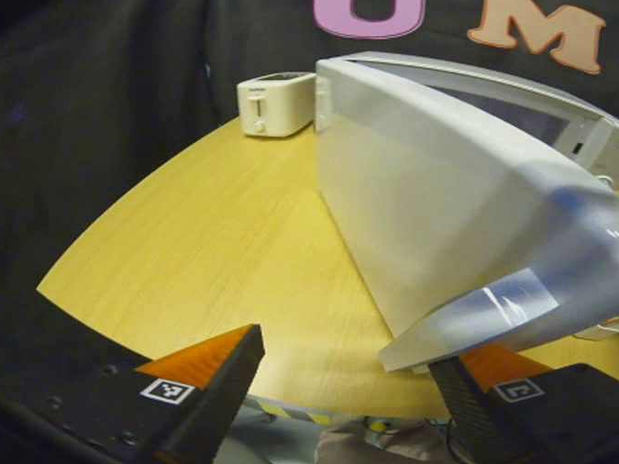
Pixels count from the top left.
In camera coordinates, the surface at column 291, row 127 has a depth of 21.0 inches.
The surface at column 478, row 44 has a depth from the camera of 17.8 inches.
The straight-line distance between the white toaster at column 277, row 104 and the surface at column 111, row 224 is 14.5 inches.
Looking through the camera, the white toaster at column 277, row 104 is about 19.2 inches away.
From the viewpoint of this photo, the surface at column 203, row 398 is 3.1 inches away.
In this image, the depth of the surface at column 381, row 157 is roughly 6.9 inches.
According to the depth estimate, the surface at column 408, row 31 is 20.3 inches from the camera.
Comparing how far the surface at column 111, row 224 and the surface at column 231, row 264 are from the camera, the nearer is the surface at column 231, row 264.
